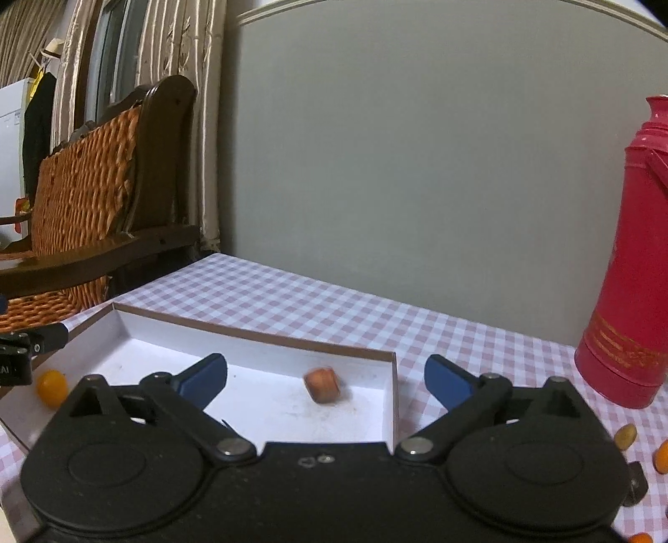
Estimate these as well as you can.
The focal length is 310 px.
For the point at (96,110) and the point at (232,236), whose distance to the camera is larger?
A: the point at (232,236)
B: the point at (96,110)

B

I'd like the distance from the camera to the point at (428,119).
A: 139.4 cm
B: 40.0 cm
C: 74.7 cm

B

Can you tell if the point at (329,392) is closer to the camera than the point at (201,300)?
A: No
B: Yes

B

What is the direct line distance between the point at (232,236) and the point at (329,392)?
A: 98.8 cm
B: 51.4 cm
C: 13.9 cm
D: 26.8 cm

B

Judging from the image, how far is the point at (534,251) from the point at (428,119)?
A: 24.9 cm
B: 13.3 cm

A

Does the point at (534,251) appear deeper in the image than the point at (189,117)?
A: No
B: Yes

A

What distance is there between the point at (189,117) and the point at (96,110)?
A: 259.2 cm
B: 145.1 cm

B

